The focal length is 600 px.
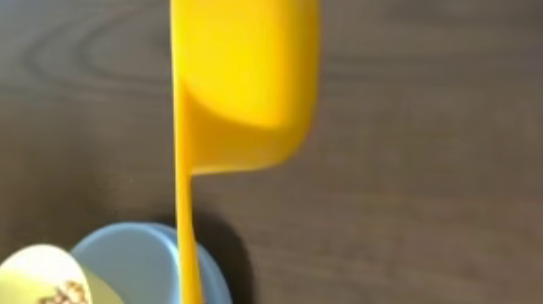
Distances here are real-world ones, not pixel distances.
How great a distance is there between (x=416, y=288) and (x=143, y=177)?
0.702 feet

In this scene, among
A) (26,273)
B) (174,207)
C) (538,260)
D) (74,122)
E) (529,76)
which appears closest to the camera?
(538,260)

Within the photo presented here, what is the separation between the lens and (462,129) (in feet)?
1.06

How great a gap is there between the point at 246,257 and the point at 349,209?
0.223ft

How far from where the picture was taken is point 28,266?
336mm

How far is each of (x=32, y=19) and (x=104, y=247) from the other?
0.35 metres

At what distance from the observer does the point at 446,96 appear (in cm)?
33.7

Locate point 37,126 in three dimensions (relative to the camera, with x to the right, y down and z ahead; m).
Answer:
(-0.214, -0.024, 0.528)

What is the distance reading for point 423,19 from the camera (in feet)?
1.20

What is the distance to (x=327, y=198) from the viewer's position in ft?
1.13

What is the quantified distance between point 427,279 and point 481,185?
0.173 ft

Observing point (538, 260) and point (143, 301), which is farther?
point (143, 301)

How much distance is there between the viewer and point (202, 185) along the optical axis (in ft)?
1.30

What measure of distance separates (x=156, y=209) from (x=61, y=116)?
0.16 m

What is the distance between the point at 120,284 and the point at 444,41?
0.23m

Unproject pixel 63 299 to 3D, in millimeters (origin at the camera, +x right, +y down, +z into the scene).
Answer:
(-126, 89, 345)

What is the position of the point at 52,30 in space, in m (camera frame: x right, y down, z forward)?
(-0.219, -0.122, 0.583)

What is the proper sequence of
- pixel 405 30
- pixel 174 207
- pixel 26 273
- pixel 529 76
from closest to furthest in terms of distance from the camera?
pixel 529 76 < pixel 26 273 < pixel 405 30 < pixel 174 207

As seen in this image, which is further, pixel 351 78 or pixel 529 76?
pixel 351 78

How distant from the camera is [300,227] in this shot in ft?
1.14

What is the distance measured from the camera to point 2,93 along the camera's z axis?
0.59 metres

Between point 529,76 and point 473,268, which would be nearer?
point 473,268

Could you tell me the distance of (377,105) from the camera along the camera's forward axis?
355 millimetres
